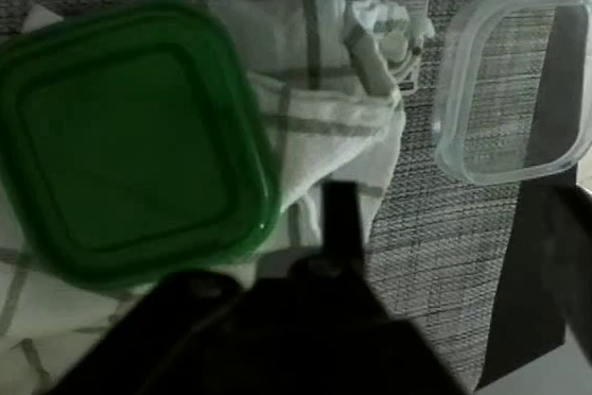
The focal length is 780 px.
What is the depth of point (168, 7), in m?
0.224
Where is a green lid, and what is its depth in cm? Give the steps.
Position in the image: (128, 139)
Edge pixels: (5, 189), (257, 103)
Size in pixels = √((257 - 5)² + (189 - 103)²) = 266 px
Physical size ≈ 7.9 cm
Depth = focal length · physical size / size in pixels = 780 · 7.9 / 266 = 23.2 cm
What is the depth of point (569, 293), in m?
0.153
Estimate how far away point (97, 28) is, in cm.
22.4
